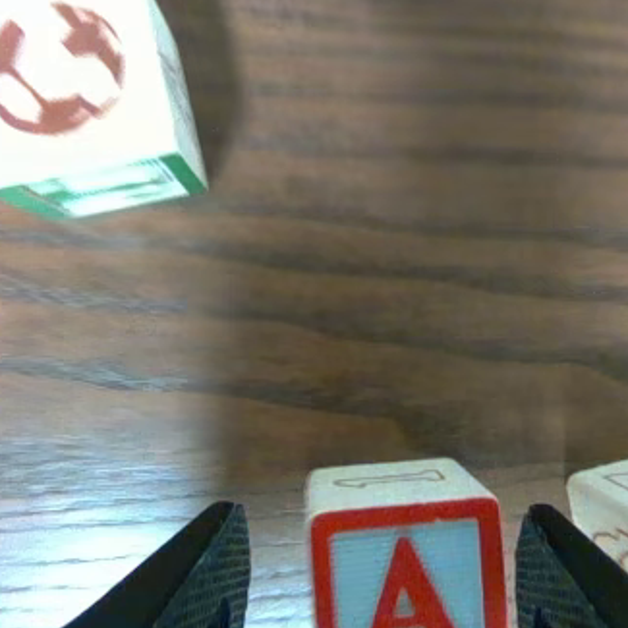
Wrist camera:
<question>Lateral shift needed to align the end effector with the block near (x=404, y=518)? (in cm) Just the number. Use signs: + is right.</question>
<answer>0.5</answer>
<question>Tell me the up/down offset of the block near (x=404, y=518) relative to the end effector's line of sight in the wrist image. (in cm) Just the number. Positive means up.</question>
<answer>0.3</answer>
